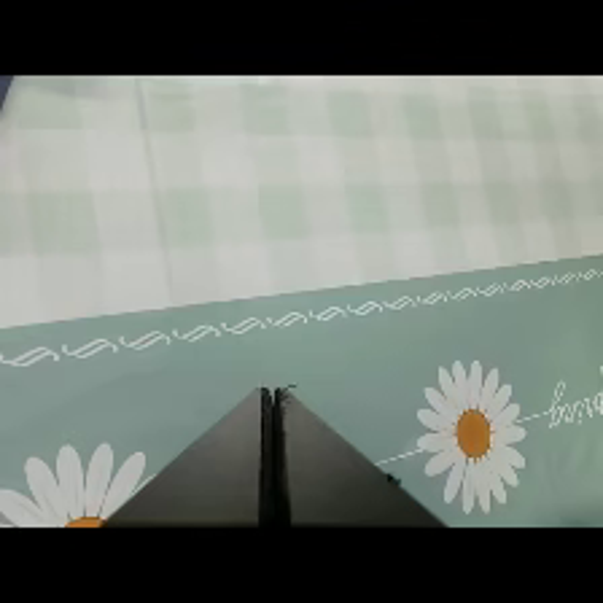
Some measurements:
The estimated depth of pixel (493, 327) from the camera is 55.1 cm.
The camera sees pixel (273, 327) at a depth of 44.3 cm.
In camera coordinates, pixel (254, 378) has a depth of 42.9 cm.
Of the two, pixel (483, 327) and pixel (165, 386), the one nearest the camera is pixel (165, 386).
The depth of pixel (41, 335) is 36.8 cm.
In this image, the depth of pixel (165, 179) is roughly 42.2 cm.
